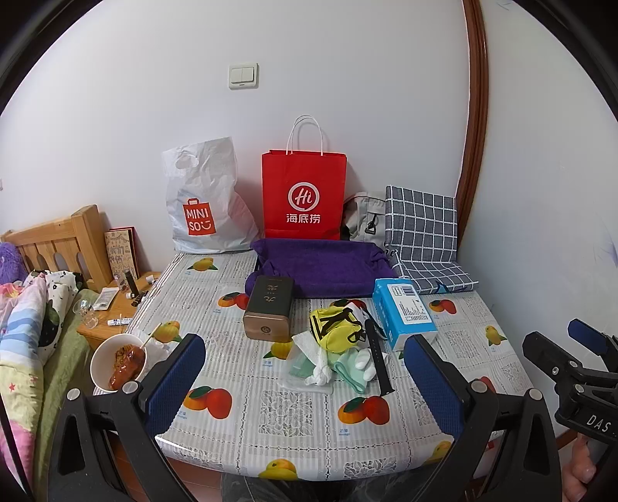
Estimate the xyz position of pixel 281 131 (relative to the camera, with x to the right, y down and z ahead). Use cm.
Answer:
(-7.1, -41.4, 63.1)

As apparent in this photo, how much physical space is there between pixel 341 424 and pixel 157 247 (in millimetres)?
881

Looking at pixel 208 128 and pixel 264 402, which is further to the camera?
pixel 208 128

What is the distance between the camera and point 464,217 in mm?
754

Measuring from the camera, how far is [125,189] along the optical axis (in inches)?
26.35

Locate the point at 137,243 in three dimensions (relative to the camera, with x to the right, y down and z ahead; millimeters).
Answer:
(-689, -104, 794)

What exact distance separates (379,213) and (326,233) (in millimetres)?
172

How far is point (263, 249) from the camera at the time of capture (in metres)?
0.63

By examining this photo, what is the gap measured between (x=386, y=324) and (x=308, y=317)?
0.16 meters

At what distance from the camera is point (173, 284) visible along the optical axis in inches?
21.00

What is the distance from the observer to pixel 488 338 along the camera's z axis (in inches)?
16.54

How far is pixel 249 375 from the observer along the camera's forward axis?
1.167 ft

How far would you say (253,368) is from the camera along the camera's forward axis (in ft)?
1.21

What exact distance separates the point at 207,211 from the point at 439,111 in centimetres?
81.3

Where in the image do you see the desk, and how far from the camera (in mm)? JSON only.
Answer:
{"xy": [309, 425], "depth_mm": 292}

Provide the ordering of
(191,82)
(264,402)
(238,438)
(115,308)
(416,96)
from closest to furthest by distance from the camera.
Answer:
(238,438), (264,402), (191,82), (416,96), (115,308)

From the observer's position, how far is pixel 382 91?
563 millimetres

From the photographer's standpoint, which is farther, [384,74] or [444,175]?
[444,175]
